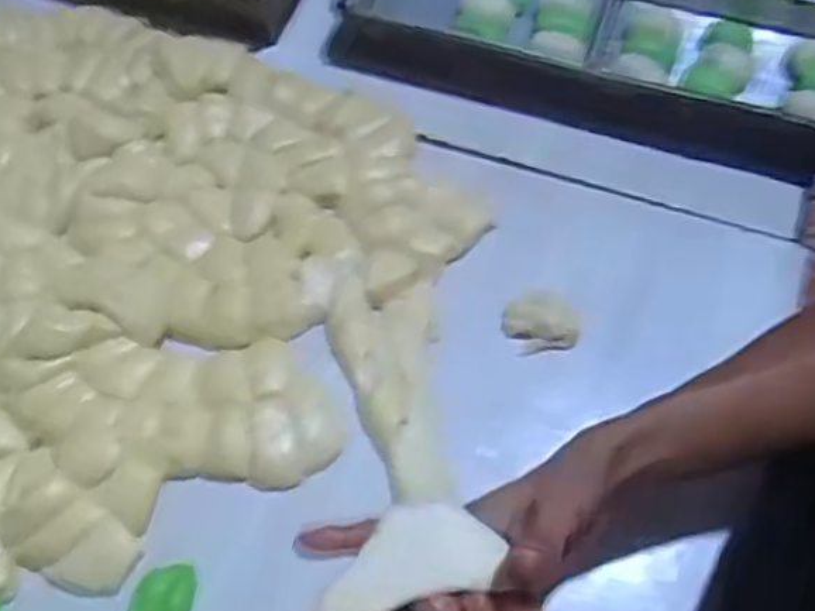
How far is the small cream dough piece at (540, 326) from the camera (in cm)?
59.7
